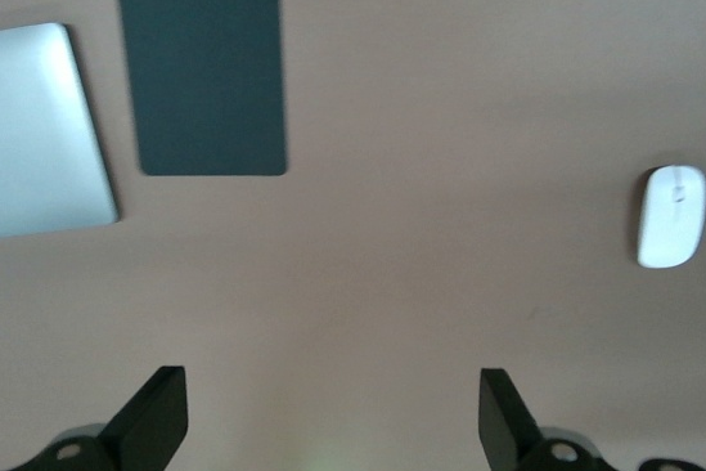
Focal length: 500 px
- After swapping the white mouse with the laptop, is the laptop on the left or right side of the white mouse, as seen by the camera?
= right
- Was the camera aimed too far left to have the white mouse centred?
= yes
- Should the operator aim the camera further right or left to push the laptop out of the frame sooner?
= right
